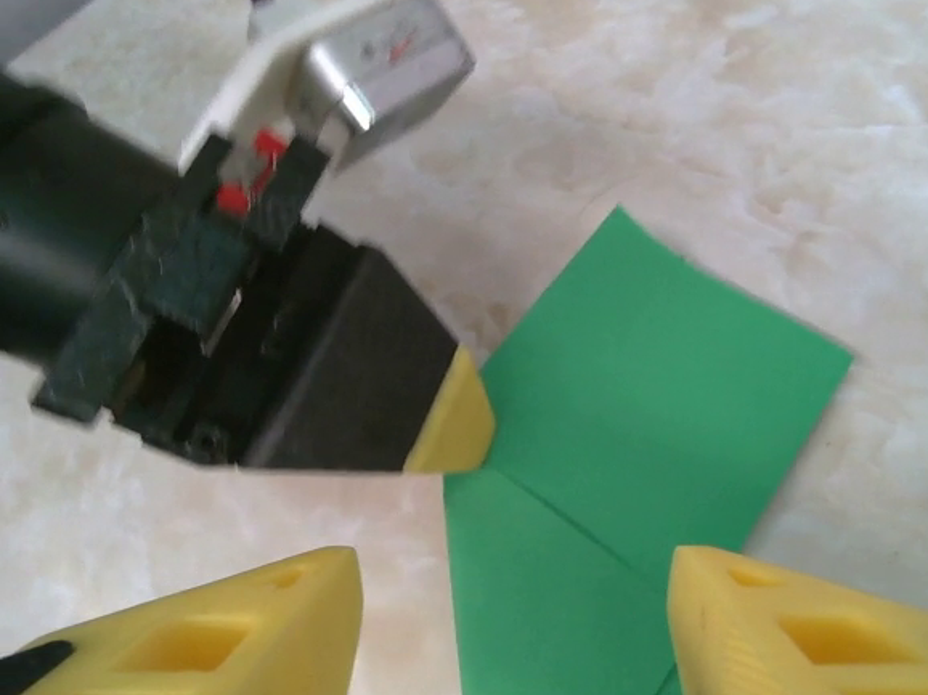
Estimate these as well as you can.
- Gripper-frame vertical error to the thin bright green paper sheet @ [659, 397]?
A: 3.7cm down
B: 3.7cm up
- A
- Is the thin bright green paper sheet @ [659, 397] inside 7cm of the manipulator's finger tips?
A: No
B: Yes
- A
